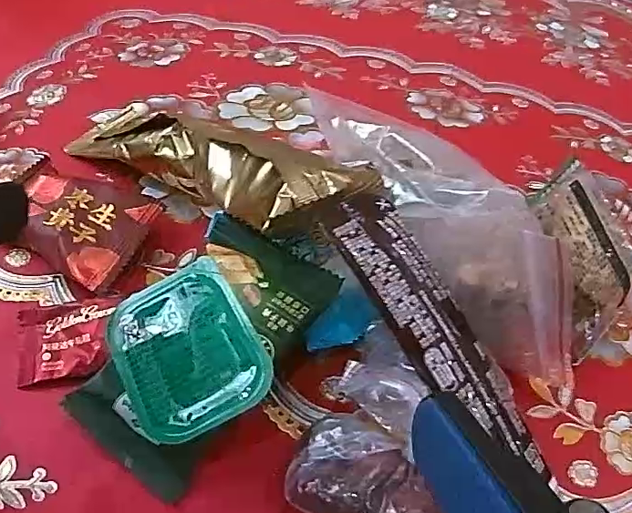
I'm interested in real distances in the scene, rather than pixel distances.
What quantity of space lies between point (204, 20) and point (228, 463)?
33.7 centimetres

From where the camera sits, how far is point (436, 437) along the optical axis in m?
0.11

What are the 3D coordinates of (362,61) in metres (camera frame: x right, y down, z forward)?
(0.035, -0.129, 0.363)

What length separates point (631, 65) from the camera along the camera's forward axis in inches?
15.87

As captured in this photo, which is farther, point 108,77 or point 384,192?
point 108,77

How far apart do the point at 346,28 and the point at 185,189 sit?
0.723ft

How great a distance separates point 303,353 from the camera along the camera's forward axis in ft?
0.68

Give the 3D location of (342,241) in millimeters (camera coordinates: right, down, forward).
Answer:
(7, -4, 156)

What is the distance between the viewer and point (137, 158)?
0.25 m

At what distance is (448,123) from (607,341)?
157mm

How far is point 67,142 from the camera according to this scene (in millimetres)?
283

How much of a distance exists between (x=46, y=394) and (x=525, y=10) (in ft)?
1.59

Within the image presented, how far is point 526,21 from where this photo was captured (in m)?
0.44

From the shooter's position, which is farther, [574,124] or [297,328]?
[574,124]

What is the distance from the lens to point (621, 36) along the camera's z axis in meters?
0.44

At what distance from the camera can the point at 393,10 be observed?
16.83 inches

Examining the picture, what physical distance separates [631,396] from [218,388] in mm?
168

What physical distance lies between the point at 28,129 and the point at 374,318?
230 millimetres

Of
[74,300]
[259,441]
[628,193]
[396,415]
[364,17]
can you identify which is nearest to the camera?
[396,415]

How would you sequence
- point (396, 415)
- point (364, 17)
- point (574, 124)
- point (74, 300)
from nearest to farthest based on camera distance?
point (396, 415) → point (74, 300) → point (574, 124) → point (364, 17)

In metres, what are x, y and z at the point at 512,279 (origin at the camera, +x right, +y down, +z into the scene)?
(0.061, 0.007, 0.166)

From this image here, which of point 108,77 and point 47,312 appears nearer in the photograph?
point 47,312

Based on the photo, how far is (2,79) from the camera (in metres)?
0.34
